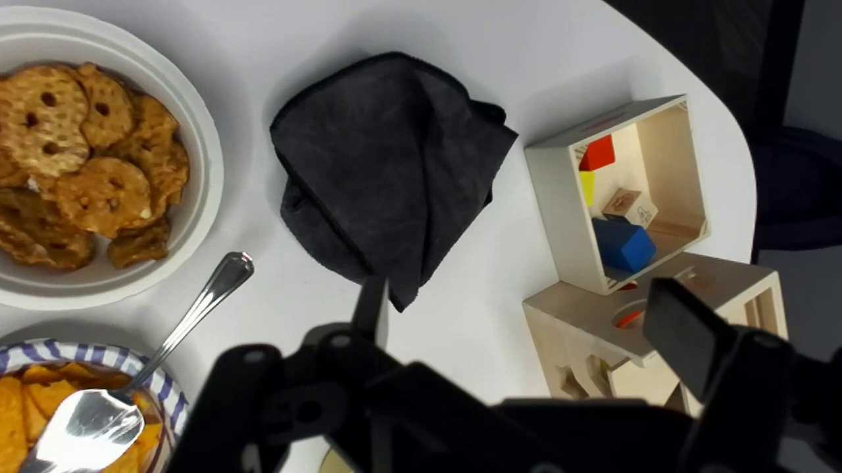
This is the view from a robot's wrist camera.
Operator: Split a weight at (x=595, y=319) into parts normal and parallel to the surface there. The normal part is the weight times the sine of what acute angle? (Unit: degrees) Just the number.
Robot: 0
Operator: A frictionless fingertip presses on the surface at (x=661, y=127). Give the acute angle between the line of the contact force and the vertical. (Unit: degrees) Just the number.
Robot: 87
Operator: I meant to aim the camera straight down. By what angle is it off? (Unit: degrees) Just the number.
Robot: 24
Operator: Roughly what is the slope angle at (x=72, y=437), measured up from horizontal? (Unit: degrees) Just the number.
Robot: 5
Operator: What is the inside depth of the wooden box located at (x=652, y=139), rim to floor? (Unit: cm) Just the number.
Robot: 6
